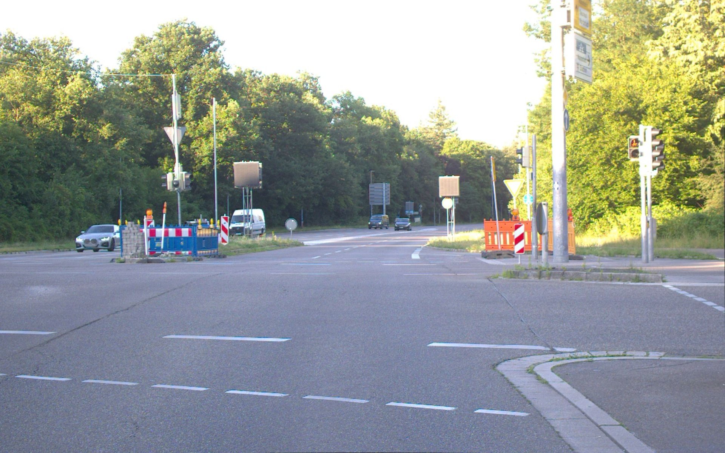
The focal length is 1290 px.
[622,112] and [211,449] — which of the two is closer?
[211,449]

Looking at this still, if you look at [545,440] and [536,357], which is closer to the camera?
[545,440]

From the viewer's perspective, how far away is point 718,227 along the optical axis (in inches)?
1935

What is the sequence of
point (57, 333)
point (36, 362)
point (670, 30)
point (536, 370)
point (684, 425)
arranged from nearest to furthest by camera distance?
point (684, 425), point (536, 370), point (36, 362), point (57, 333), point (670, 30)

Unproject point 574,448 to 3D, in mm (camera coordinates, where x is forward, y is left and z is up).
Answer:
(8034, -1332, -1397)

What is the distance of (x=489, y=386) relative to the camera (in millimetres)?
10482

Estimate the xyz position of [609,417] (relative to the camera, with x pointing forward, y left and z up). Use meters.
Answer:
(9.09, -1.75, -1.37)

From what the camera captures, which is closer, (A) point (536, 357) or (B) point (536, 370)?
(B) point (536, 370)

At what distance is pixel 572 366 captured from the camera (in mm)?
11827

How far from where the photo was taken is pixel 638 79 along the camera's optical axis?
6453 cm

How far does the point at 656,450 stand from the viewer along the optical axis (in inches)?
314

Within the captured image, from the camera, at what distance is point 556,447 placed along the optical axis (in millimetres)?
8033

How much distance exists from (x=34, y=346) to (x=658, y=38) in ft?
213

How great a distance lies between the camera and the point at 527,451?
7889 millimetres

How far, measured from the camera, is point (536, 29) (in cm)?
7923

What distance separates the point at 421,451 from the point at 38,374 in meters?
4.79

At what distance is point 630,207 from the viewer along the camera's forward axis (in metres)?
60.1

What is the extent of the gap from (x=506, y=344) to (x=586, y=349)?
0.87 meters

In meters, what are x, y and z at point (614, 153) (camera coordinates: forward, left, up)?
(59.35, -11.66, 3.11)

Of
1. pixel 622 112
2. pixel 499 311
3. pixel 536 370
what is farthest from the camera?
pixel 622 112

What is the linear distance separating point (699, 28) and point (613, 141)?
1027 cm

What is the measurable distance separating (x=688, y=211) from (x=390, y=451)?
1809 inches

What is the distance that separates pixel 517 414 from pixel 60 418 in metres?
3.24
